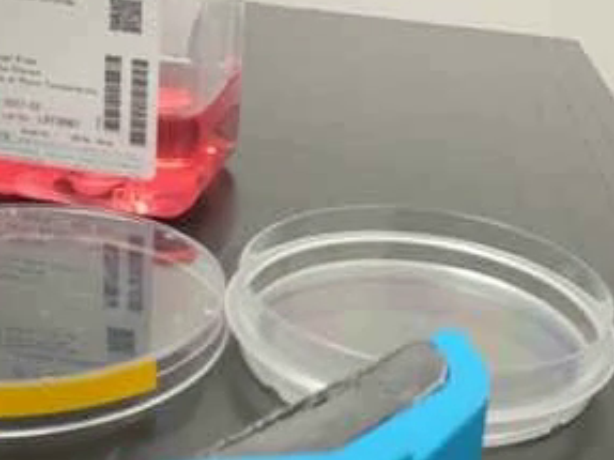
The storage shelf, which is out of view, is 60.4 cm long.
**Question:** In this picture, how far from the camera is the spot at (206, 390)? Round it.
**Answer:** The camera is 20 centimetres from the spot at (206, 390).

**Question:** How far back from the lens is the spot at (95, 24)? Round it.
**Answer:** Somewhere near 27 centimetres.

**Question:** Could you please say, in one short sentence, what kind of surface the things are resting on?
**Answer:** They are resting on a dark, smooth tabletop.

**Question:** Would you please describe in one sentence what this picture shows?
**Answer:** Two clear round dishes, one with a yellow strip on its side, sit near a clear labelled container of pinkish-red liquid, with a blue and grey gripper part in the foreground.

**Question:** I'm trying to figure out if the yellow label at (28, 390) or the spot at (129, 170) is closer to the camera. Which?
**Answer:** The yellow label at (28, 390), by the look of it.

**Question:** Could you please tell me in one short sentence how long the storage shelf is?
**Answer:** The storage shelf is 60.4 cm long.

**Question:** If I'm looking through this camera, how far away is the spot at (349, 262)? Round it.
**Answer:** Estimated at 26 centimetres.

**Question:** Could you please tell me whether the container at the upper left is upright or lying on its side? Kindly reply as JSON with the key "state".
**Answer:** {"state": "upright"}

